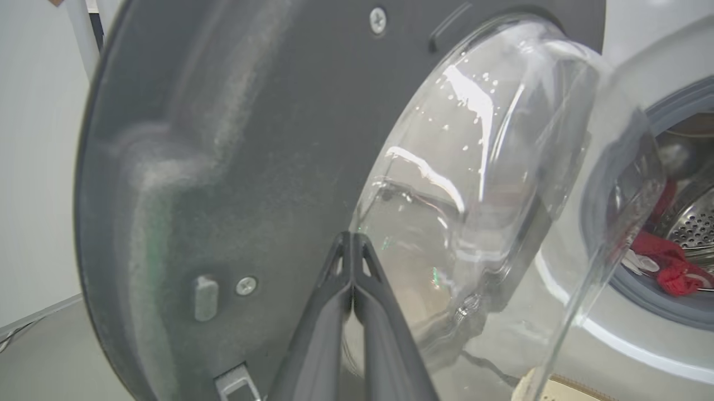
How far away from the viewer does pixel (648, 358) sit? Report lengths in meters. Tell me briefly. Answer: Pixel (648, 358) appears at a camera distance of 0.339 meters.
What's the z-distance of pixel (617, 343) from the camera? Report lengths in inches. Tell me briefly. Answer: In this image, the depth of pixel (617, 343) is roughly 14.2 inches.
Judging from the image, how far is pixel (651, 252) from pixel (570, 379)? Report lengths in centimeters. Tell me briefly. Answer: A string stretched from pixel (651, 252) to pixel (570, 379) would measure 25.2 centimeters.
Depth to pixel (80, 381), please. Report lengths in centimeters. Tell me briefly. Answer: Pixel (80, 381) has a depth from the camera of 43.0 centimeters.
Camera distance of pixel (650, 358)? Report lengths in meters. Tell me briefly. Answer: Relative to the camera, pixel (650, 358) sits at a depth of 0.339 meters.
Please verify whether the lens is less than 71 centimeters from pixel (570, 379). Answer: yes
